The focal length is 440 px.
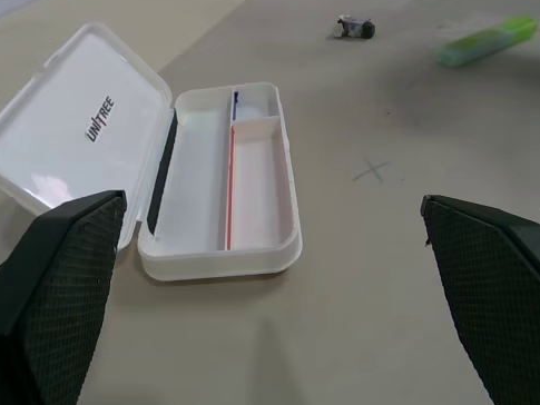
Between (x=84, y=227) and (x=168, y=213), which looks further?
(x=168, y=213)

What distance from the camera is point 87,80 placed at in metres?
0.255

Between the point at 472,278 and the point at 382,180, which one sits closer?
the point at 472,278

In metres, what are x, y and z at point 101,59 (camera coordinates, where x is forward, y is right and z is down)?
(0.277, -0.110, -0.094)

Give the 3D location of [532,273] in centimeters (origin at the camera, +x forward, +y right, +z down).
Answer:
(6.9, 4.0, 1.1)

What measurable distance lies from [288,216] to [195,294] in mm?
66

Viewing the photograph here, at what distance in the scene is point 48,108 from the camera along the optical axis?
0.219 m

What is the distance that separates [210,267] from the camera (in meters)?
0.224

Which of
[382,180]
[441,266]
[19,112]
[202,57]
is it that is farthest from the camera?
[202,57]

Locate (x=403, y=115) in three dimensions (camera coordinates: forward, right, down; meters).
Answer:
(0.354, 0.106, -0.070)

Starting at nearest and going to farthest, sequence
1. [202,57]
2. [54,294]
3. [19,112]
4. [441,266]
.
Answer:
[54,294] → [441,266] → [19,112] → [202,57]

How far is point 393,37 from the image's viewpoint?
18.77 inches

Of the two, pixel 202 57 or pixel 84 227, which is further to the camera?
pixel 202 57

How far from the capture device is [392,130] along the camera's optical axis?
0.339m

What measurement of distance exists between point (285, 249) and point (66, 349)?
160mm

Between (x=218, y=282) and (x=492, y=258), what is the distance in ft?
0.565

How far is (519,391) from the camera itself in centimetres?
7.2

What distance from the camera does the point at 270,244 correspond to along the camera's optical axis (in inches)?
9.60

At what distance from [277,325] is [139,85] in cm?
19.7

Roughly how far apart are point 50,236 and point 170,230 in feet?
0.611

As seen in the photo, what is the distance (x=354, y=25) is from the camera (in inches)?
18.68

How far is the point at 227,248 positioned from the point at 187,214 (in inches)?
1.55

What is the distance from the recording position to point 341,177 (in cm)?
29.9
